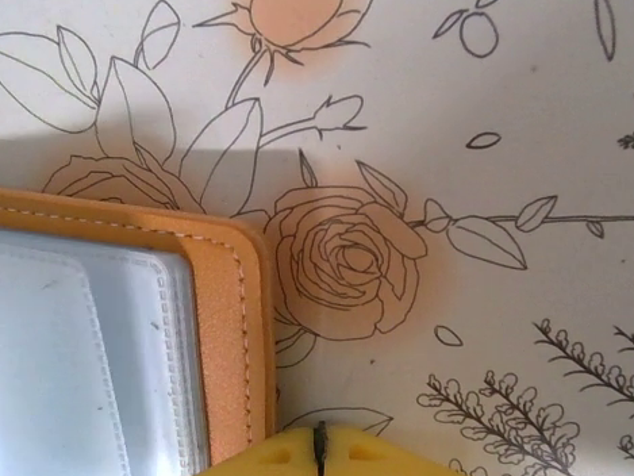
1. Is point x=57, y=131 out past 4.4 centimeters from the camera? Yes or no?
Yes.
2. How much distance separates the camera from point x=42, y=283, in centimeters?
Approx. 8.5 centimeters.
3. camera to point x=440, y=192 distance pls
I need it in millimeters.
Approx. 76 millimeters.
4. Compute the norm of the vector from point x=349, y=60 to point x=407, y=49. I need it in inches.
Approx. 0.3 inches.
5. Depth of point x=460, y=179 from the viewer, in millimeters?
Approx. 74 millimeters.
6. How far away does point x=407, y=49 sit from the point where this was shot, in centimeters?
Approx. 7.1 centimeters.
